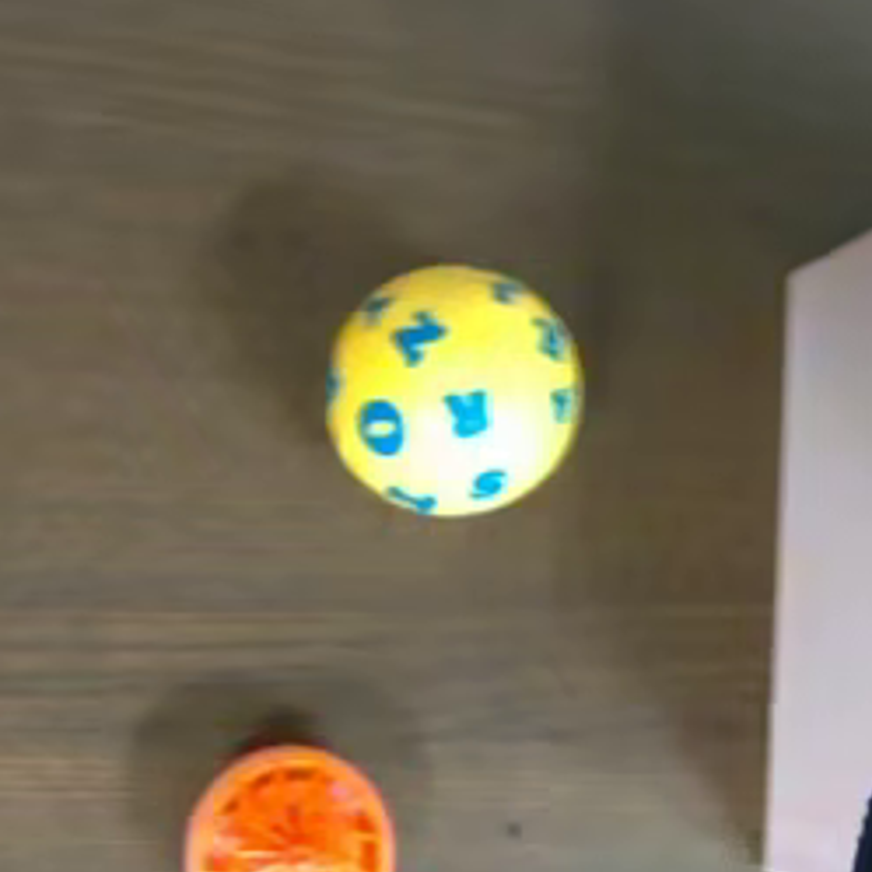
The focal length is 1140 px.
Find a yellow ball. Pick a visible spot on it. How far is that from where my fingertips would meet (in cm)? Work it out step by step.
Where the fingertips would meet: at (317, 842), depth: about 9.5 cm
Yellow ball: at (453, 386), depth: about 27.4 cm
Ahead = object depth - fingertip depth = 27.4 - 9.5 = 17.9 cm
Right of the fingertips: about 3.1 cm
Down from the fingertips: about -4.6 cm
Straight-line distance = sqrt(ahead^2 + right^2 + down^2) = sqrt(17.9^2 + 3.1^2 + (-4.6)^2) = 18.7 cm
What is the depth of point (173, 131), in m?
0.340
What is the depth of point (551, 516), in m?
0.340
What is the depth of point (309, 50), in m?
0.353
